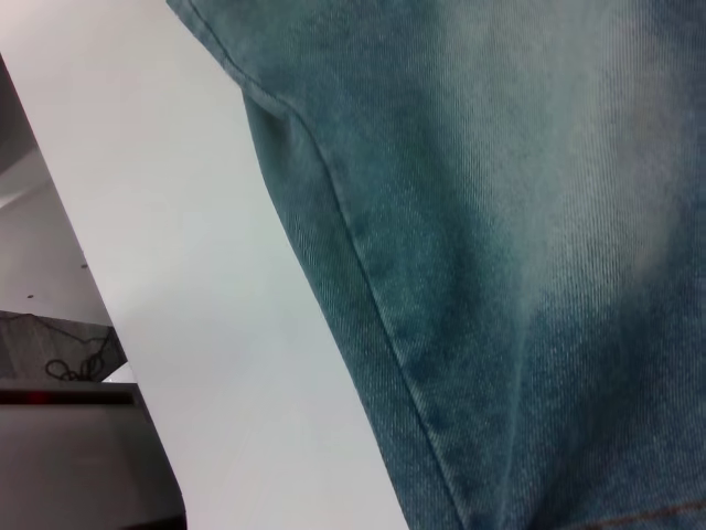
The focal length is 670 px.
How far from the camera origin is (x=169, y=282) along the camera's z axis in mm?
338

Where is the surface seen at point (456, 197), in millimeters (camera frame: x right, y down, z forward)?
(39, -28, 272)

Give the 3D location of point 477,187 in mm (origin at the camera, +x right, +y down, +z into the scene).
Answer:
(47, -32, 270)

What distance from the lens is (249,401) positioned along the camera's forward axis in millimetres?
308

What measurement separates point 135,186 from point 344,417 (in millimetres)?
170

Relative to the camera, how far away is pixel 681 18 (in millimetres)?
253

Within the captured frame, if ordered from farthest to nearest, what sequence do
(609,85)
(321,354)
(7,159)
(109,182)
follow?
(7,159) > (109,182) > (321,354) > (609,85)

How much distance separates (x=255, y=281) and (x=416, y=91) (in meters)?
0.115

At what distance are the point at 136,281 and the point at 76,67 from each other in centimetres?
13.8

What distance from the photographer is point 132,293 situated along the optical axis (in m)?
0.345

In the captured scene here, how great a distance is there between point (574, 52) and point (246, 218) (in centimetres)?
16.4

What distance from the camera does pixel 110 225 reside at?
35.9cm

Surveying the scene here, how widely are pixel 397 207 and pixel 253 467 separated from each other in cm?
13.4

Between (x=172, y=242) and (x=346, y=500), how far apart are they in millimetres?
154

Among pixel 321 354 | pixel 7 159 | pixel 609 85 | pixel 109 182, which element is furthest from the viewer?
pixel 7 159

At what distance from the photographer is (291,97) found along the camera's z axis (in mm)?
302

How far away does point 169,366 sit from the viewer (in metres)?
0.329

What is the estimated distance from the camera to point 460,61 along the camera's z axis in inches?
11.08

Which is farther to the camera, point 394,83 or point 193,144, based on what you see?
point 193,144

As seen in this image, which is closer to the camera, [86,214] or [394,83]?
[394,83]

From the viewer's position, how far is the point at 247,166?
13.04 inches

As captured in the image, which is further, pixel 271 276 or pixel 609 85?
pixel 271 276

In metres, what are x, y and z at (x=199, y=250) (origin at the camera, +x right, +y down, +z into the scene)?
(-0.080, -0.008, 0.334)
